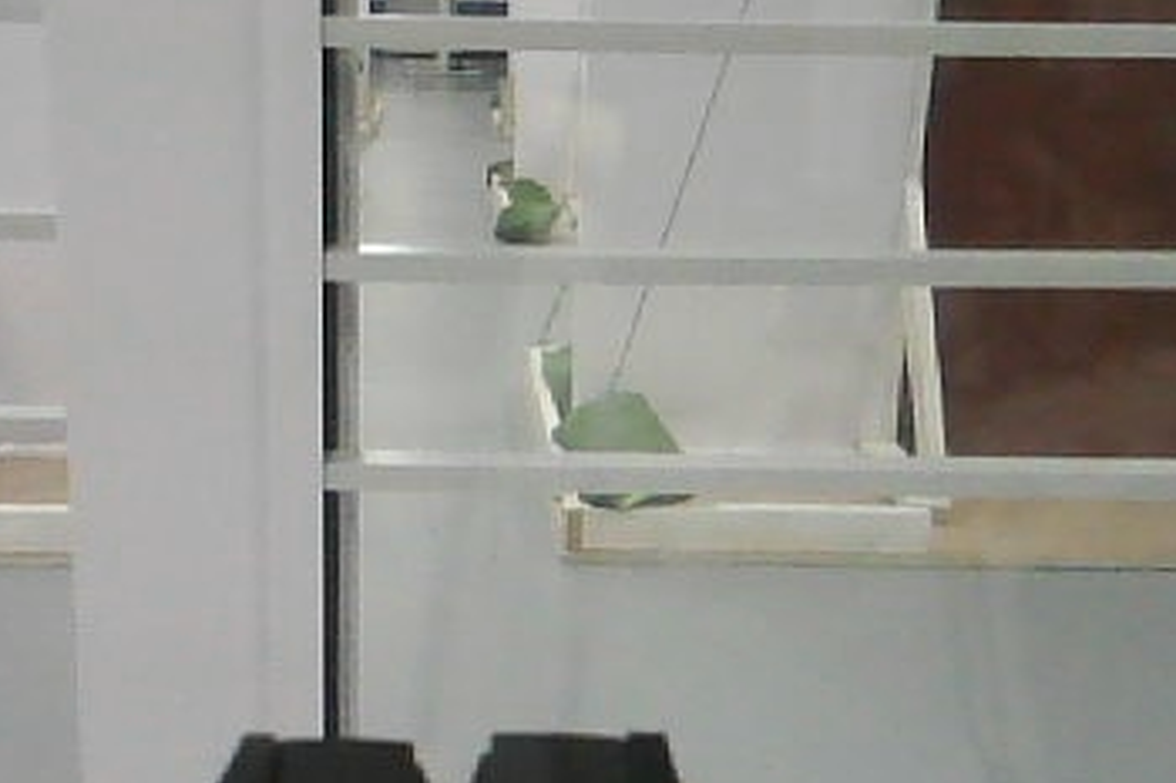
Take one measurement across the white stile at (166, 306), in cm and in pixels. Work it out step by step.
Physical span: about 7.3 cm
Endpoints: (68, 312), (317, 299)
Apparent span = sqrt((317 - 68)^2 + (312 - 299)^2) = 249 px
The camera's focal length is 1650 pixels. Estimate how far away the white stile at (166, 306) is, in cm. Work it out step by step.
Depth = focal length * physical span / apparent span = 1650 * 7.3 / 249 = 48.4 cm
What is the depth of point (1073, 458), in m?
0.518
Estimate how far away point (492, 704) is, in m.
0.542
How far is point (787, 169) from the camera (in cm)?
49.0
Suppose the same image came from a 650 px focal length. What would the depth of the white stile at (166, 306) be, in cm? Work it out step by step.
Depth = focal length * physical span / apparent span = 650 * 7.3 / 249 = 19.1 cm
